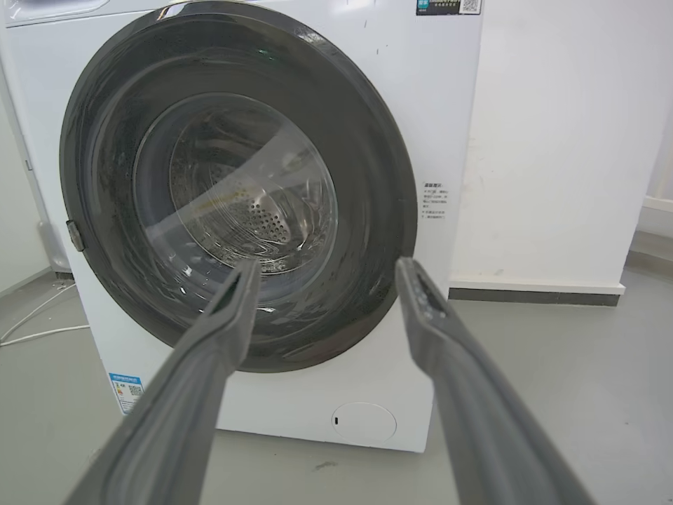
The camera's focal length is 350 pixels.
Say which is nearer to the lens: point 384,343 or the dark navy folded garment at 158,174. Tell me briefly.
I don't see a dark navy folded garment.
